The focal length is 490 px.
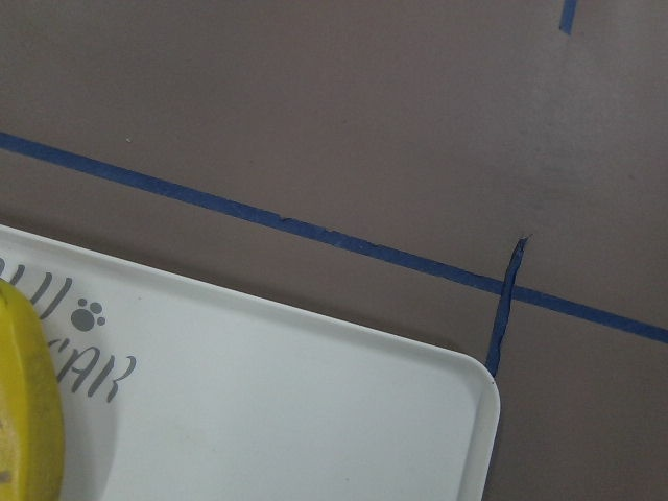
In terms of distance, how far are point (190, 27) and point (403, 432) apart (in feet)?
1.00

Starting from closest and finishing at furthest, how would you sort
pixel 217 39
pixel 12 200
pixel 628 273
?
1. pixel 12 200
2. pixel 217 39
3. pixel 628 273

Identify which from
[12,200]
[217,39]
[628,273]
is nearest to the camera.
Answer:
[12,200]

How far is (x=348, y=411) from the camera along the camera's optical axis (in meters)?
0.31

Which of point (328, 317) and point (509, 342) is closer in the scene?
point (328, 317)

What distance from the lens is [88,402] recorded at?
0.954 feet

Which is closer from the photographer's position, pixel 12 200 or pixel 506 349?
pixel 12 200

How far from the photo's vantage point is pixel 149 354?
29.9 cm

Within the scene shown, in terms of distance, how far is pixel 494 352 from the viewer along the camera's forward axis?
33.6 cm

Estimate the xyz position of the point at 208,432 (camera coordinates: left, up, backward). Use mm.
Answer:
(78, -110, -299)

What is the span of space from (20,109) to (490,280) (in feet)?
1.08

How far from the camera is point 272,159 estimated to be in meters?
0.33

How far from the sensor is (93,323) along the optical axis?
0.30 meters

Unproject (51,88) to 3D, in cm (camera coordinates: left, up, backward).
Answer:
(18.0, 10.5, -30.8)

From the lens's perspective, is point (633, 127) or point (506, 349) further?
point (633, 127)

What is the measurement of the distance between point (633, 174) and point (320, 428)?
297mm

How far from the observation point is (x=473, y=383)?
0.33m

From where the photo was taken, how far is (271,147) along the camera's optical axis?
0.33 meters

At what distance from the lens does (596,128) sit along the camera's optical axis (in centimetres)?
36.7

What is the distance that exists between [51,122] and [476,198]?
0.29 m

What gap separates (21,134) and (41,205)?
4.7cm

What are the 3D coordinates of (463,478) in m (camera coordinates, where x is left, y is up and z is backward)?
(-0.085, -0.148, -0.319)

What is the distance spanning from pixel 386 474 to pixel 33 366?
0.22m
